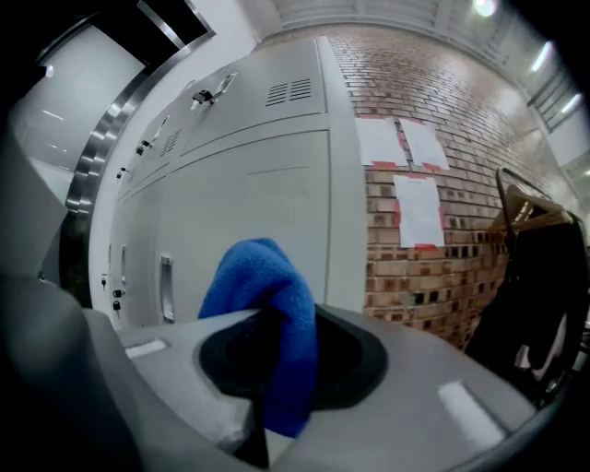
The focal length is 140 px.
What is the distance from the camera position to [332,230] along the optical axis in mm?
113

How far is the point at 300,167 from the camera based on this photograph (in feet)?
0.421

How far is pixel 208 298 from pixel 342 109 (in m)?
0.230

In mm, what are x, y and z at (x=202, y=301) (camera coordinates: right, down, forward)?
(-111, 80, 137)

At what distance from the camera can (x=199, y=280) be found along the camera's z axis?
142mm

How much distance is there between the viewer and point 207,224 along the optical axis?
5.82 inches

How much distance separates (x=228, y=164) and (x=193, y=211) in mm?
77

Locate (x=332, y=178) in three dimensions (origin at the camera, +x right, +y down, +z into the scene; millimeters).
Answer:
(33, -51, 119)

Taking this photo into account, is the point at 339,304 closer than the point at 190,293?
Yes

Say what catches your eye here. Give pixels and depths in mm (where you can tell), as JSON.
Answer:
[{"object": "brick wall", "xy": [443, 138]}, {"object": "blue cloth", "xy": [262, 286], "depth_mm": 83}]

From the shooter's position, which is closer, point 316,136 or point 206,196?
point 316,136

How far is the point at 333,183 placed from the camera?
11.8 centimetres

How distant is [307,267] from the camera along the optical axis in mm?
115

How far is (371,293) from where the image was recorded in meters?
0.459

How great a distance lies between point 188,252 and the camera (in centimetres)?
15.2

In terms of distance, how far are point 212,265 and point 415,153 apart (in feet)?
2.740

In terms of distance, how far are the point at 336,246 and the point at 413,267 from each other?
536 millimetres

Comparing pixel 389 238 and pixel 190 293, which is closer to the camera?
pixel 190 293
